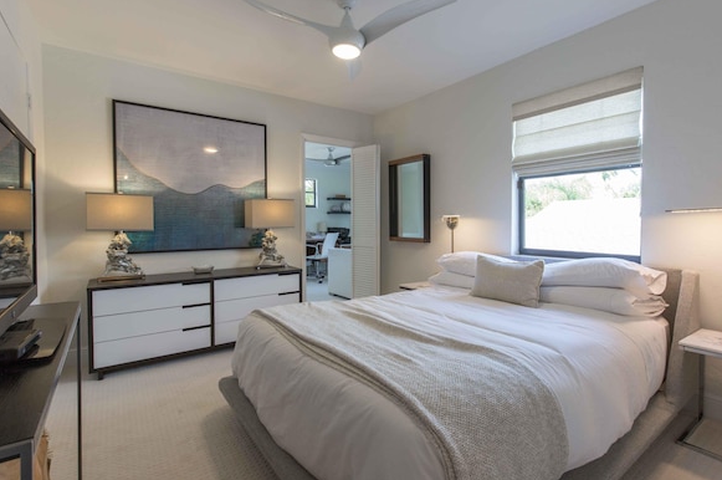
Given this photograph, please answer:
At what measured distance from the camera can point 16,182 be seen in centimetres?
146

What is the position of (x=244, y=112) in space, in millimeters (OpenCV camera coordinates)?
(-1270, -1399, 4006)

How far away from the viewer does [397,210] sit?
186 inches

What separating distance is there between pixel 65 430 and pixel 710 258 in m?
4.15

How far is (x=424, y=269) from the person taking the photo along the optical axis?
436cm

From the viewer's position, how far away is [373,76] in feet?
12.1

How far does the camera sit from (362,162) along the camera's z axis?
15.8ft

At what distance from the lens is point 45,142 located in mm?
3094

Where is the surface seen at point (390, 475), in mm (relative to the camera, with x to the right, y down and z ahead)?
(89, 682, 1066)

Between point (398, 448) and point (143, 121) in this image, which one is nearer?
point (398, 448)

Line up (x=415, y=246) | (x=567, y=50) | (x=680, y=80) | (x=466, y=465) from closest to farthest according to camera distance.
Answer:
(x=466, y=465), (x=680, y=80), (x=567, y=50), (x=415, y=246)

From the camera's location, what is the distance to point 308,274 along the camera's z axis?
847cm

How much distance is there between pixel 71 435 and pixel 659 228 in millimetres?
3987

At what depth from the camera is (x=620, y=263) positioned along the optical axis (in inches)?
91.4

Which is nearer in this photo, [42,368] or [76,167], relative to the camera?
[42,368]

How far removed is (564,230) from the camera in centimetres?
312

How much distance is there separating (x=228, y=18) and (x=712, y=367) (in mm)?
4041

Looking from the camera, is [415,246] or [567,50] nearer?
[567,50]

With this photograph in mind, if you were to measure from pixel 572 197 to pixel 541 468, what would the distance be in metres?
2.50

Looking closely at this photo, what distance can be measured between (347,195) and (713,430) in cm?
799

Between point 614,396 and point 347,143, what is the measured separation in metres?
4.02

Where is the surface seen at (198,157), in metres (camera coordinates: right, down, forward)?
(-1.64, -0.84, 3.72)

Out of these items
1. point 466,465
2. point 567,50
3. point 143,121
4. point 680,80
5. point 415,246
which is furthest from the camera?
point 415,246
